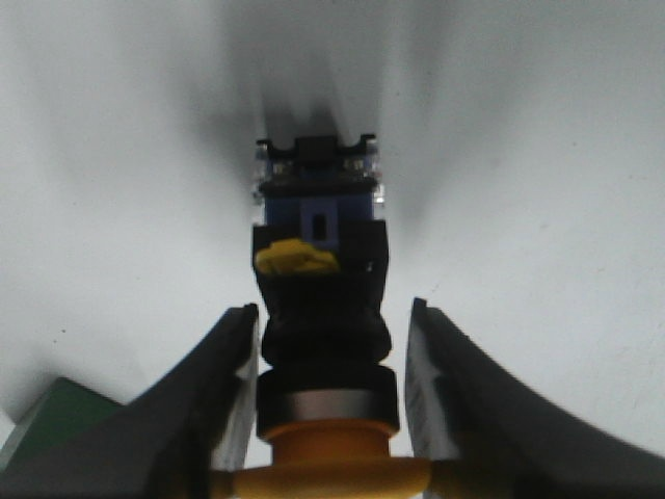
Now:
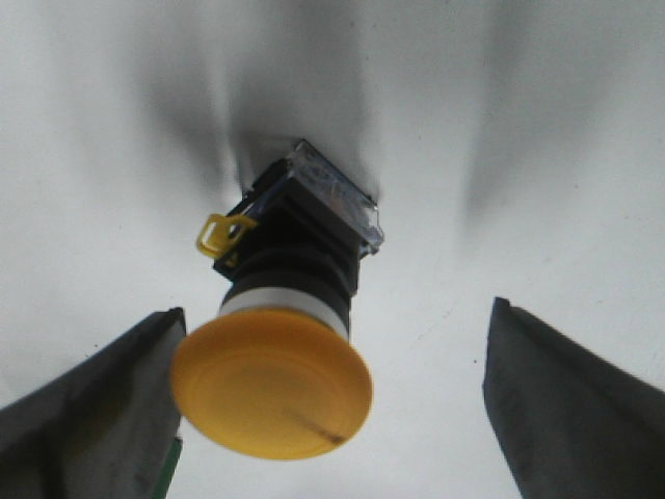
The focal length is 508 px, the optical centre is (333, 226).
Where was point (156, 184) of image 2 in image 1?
[111, 155]
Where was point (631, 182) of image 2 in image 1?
[635, 137]
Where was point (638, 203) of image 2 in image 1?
[643, 160]
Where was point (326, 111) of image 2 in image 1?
[293, 66]
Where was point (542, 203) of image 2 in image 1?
[537, 163]
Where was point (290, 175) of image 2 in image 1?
moved
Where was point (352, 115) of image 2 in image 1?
[322, 70]
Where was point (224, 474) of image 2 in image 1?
hidden
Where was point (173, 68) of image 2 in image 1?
[116, 21]
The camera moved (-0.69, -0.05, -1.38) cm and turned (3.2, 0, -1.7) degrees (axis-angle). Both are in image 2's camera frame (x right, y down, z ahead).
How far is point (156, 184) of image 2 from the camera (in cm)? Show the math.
In image 1: (111, 155)
Lens distortion: small
Without the rotation = (111, 155) rotated by (-3.2, 0, 1.7) degrees = (114, 177)
Parallax in x = 114 - 156 = -42 px
Pixels from centre = 114 - 333 = -219 px
Depth = (focal length * move right - pixels from centre * move ahead) / parallax = (508 * (-0.69) - (-219) * (-1.38)) / (-42) = (-350.52 - 302.22) / (-42) = -652.74 / (-42) = 15.5 cm
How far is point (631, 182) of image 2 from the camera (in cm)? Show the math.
In image 1: (635, 137)
Lens distortion: small
Without the rotation = (635, 137) rotated by (-3.2, 0, 1.7) degrees = (635, 175)
Parallax in y = 175 - 182 = -7 px, too small to triangulate
Estimated depth: about 14.4 cm
